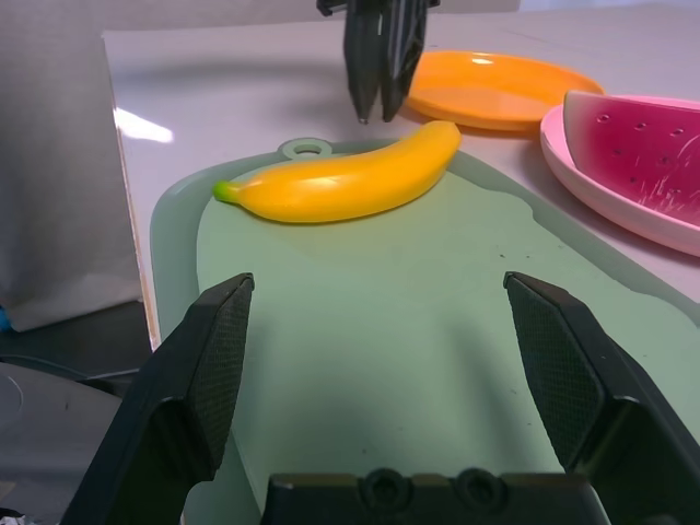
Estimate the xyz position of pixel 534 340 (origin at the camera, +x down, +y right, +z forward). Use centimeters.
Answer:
(2.0, 4.9, 11.0)

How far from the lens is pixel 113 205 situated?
2.893 ft

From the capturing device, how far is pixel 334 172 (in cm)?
23.5

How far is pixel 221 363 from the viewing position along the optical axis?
9.7 centimetres

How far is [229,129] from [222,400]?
0.278 m

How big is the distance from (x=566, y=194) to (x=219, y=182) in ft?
0.692

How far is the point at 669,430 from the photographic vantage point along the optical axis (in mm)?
69

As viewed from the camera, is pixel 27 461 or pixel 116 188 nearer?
pixel 27 461

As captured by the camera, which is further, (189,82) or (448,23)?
(448,23)

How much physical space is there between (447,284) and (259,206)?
0.107 metres

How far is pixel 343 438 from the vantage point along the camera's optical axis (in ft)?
0.465

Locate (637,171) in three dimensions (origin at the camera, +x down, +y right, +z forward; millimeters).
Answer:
(-49, 158, 230)

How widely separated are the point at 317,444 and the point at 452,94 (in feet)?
1.171

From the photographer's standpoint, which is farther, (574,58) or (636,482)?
(574,58)

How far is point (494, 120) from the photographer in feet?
1.064

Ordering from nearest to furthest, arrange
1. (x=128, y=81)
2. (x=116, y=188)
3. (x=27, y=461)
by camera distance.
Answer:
(x=27, y=461) → (x=128, y=81) → (x=116, y=188)

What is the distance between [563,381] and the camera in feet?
0.304

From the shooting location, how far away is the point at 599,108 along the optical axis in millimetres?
232

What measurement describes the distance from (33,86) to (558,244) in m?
0.836

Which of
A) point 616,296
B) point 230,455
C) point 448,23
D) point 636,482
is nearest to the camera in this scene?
point 636,482

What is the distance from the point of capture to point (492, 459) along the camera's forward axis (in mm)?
137

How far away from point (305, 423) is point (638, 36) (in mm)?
726

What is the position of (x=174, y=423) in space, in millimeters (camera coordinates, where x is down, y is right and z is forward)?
(30, -31, 78)
